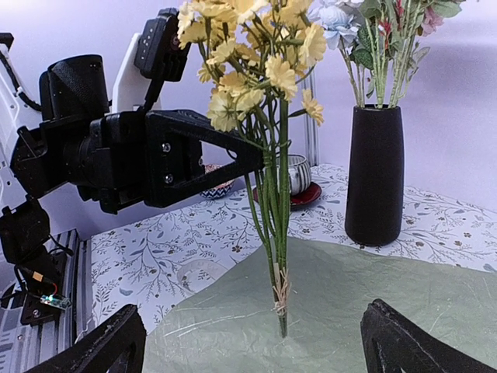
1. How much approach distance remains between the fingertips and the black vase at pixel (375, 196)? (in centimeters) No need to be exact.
25
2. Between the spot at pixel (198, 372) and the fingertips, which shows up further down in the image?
the spot at pixel (198, 372)
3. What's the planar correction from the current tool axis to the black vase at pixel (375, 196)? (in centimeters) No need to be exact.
18 to the right and 8 down
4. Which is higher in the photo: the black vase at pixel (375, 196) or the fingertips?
the black vase at pixel (375, 196)
